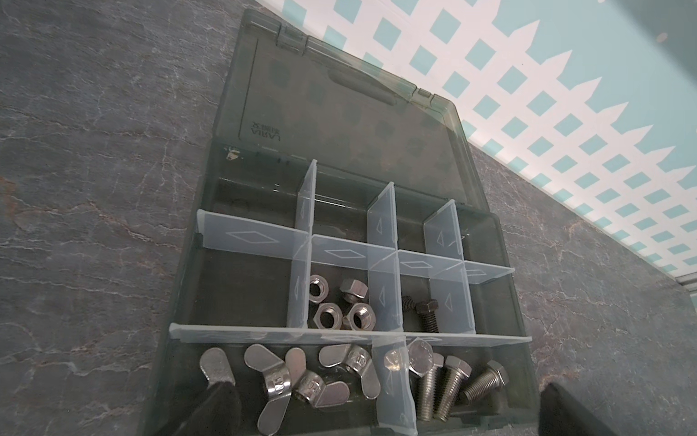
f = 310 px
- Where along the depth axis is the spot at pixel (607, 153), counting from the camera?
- about 45.6 centimeters
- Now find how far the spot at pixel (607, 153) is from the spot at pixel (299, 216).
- about 51.1 centimeters
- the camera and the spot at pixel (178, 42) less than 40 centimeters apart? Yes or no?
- yes
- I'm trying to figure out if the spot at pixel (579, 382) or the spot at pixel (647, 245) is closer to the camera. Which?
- the spot at pixel (579, 382)
